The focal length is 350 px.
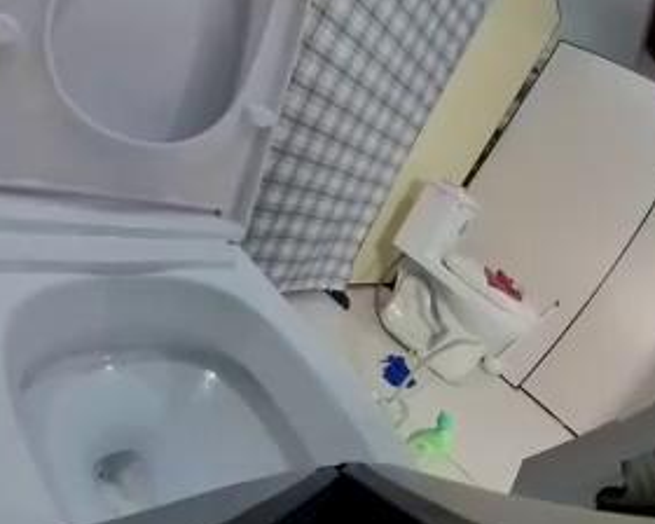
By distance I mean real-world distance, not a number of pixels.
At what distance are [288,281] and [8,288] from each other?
988 mm

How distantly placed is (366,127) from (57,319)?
93.6 centimetres

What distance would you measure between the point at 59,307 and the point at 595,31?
316.7 centimetres

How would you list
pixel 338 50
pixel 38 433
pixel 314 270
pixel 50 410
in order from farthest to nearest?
pixel 314 270
pixel 338 50
pixel 50 410
pixel 38 433

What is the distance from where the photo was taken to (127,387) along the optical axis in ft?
1.250

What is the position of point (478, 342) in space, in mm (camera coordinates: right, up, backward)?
(616, -326, -1355)

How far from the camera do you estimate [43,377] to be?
295mm

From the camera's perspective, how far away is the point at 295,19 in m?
0.402

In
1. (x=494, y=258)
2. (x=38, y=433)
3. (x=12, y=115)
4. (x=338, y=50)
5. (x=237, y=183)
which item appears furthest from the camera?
(x=494, y=258)

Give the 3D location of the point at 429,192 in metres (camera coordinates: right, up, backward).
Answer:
(0.394, 0.270, -1.334)

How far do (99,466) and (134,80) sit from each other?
0.483 metres

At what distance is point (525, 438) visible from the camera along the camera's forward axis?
4.252 feet

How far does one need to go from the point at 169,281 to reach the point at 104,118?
7.78 inches

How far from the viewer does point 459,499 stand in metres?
0.076

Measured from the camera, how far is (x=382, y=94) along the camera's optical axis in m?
0.975

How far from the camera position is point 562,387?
1.535m

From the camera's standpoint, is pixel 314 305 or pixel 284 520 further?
pixel 314 305

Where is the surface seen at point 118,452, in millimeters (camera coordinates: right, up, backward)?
(-275, -249, -385)

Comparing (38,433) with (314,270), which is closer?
(38,433)

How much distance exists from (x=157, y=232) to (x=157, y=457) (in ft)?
0.986

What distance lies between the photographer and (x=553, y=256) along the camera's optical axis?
1606mm

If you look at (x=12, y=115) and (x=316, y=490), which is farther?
(x=12, y=115)

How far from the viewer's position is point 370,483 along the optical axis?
0.090 m
